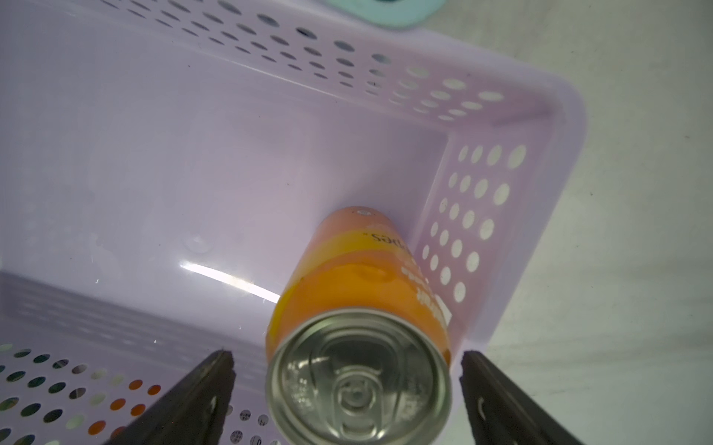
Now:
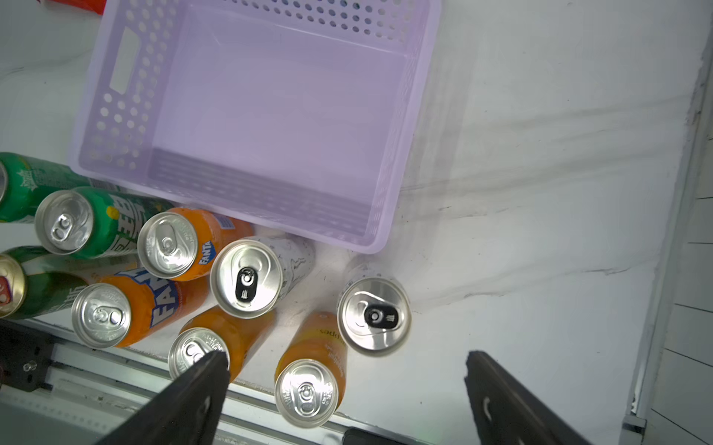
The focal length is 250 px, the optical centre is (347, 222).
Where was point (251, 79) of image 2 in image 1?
[137, 159]
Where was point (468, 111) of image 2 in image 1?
[546, 241]
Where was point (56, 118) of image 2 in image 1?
out of view
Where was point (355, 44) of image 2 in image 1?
[343, 94]
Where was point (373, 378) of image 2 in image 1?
out of view
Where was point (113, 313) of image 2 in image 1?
out of view
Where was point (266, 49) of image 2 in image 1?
[157, 95]
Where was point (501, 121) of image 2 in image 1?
[602, 262]
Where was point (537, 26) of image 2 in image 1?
out of view
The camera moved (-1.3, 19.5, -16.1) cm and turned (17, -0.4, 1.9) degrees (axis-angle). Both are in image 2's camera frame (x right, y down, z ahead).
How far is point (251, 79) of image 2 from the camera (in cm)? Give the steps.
In image 1: (137, 159)
Lens distortion: small, but non-square pixels can throw off triangulation
Estimated depth ≈ 33.6 cm
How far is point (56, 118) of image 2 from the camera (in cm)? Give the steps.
In image 1: out of view, so can't triangulate
Estimated depth ≈ 34.4 cm
